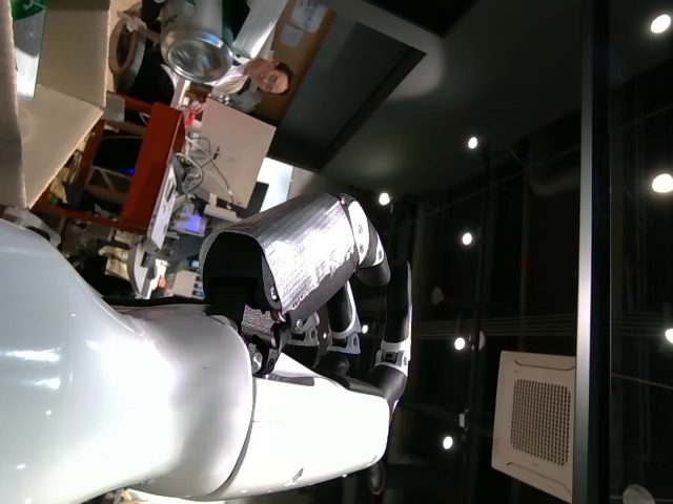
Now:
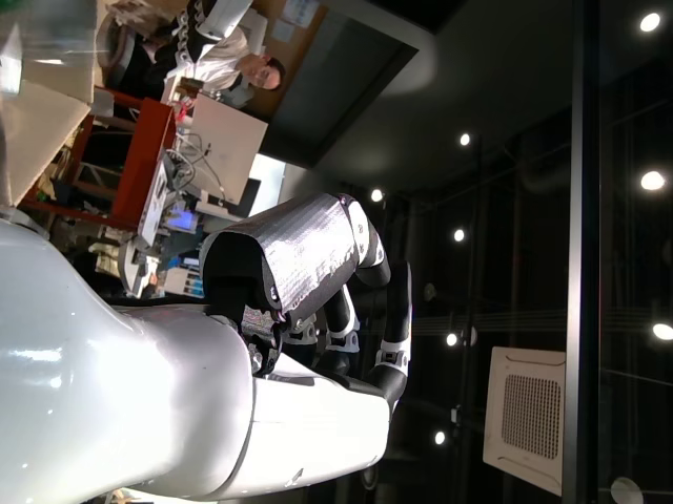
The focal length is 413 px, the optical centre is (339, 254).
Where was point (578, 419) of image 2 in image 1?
[589, 424]
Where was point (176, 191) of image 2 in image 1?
[185, 194]
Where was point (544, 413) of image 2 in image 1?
[553, 418]
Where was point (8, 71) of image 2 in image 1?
[24, 77]
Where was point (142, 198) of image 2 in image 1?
[152, 202]
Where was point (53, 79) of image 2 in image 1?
[67, 84]
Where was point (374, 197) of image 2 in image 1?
[382, 201]
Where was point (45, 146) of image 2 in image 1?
[58, 149]
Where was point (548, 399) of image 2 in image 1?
[557, 404]
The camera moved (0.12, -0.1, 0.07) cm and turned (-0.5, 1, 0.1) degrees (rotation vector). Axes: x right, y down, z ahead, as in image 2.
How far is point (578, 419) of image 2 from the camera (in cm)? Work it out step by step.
Same point in image 1: (589, 424)
Lens distortion: small
Without the rotation = (589, 424) rotated by (0.5, -1, -0.1) degrees = (579, 418)
Shift in x = 579 - 578 = 1 px, too small to triangulate
Depth ≈ 51.8 cm
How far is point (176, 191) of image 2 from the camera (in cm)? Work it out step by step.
Same point in image 1: (185, 194)
Lens distortion: small
Without the rotation = (185, 194) rotated by (0.5, -1, -0.1) degrees = (176, 190)
Shift in y = 190 - 191 = -1 px, too small to triangulate
Depth ≈ 162.6 cm
